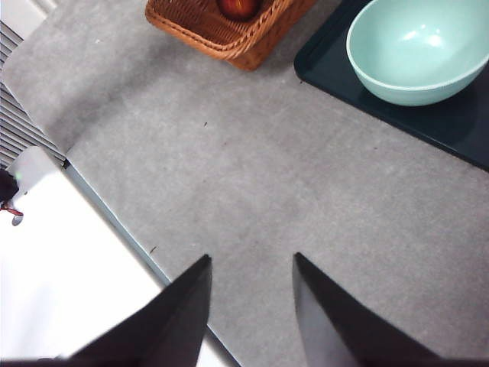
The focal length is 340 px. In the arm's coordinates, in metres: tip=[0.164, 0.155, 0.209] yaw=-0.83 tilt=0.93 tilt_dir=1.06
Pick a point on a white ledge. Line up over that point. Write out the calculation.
White ledge: at (69, 291)
Going straight down, the gripper lands at: (340, 324)
Error right in the picture ≈ -0.293 m
Error up in the picture ≈ 0.043 m
Picture right, in the arm's axes = (cos(yaw), sin(yaw)) = (cos(-0.83), sin(-0.83)) = (0.675, -0.738)
Picture up, in the arm's axes = (-sin(yaw), cos(yaw)) = (0.738, 0.675)
Move = error right * picture right + error up * picture up = -0.293 * (0.675, -0.738) + 0.043 * (0.738, 0.675) = (-0.166, 0.245) m
Target = tip + move = (0.164, 0.155) + (-0.166, 0.245) = (-0.002, 0.400) m
Length of the move = sqrt((-0.166)^2 + 0.245^2) = 0.296 m
Lined up before the move (within 0.02 m)? 0.296 >= 0.02, so no
